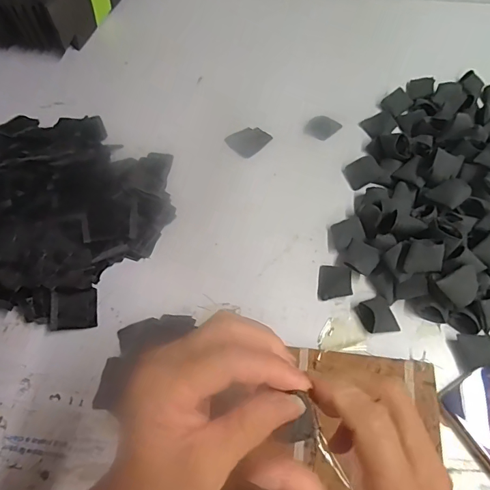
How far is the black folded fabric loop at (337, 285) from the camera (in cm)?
47.2
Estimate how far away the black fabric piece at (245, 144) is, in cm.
58.1
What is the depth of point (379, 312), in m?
0.435
